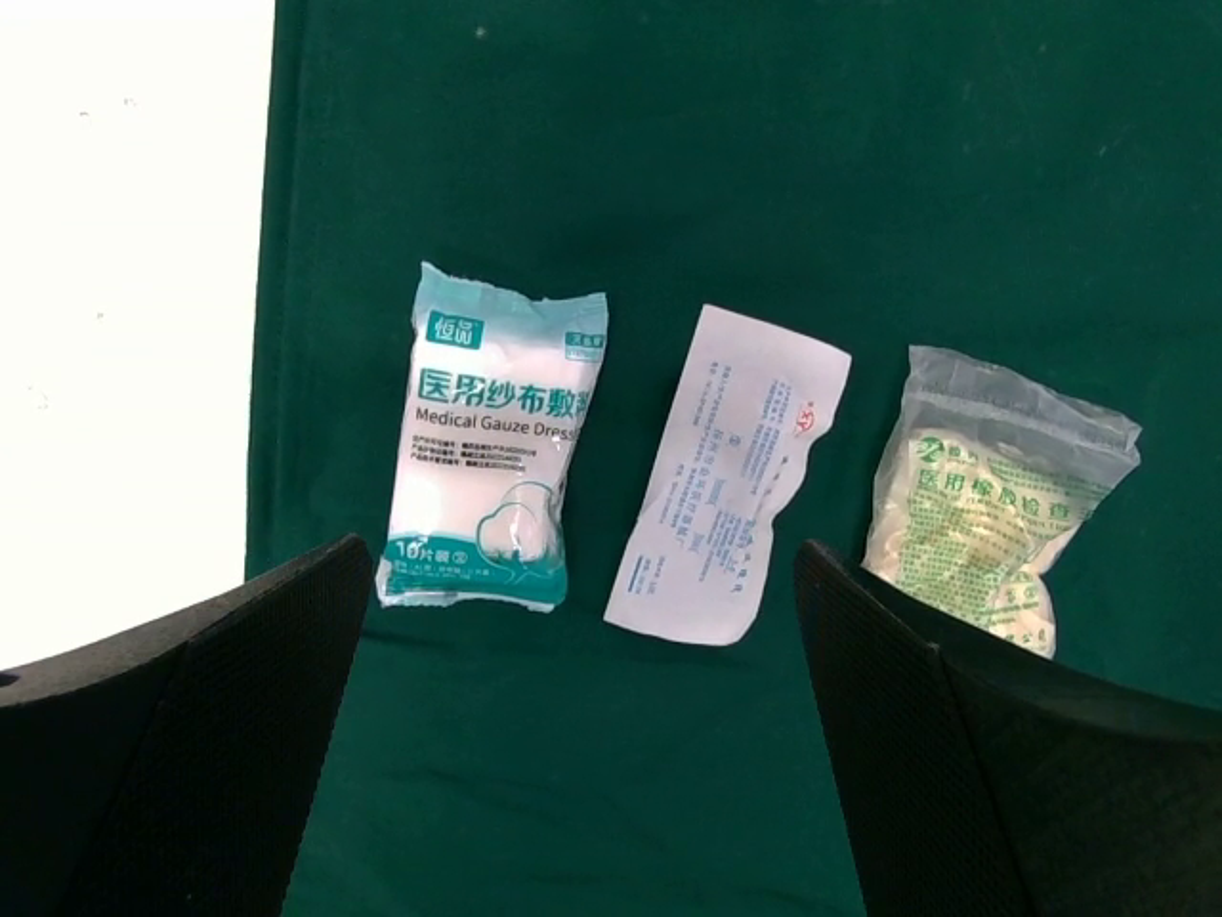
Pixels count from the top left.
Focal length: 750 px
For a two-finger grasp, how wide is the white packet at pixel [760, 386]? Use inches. approximately 1.8 inches
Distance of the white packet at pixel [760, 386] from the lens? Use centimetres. approximately 24.2 centimetres
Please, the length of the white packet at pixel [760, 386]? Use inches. approximately 4.5 inches
